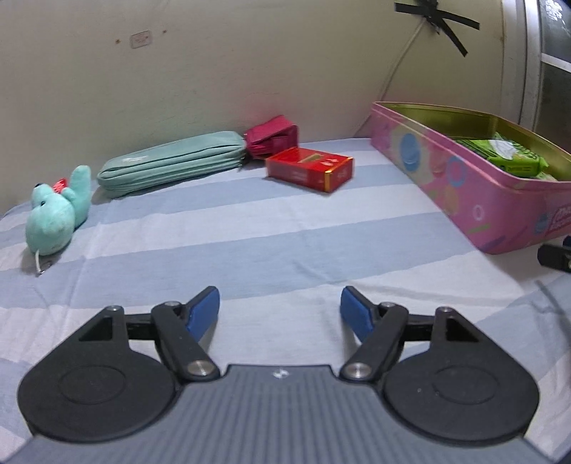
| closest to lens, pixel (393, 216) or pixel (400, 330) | pixel (400, 330) |
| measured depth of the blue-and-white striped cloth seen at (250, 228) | 217 mm |
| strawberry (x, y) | no strawberry in this image |
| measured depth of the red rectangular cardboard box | 261 mm |
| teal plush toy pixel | (57, 211) |
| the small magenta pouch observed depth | 324 mm |
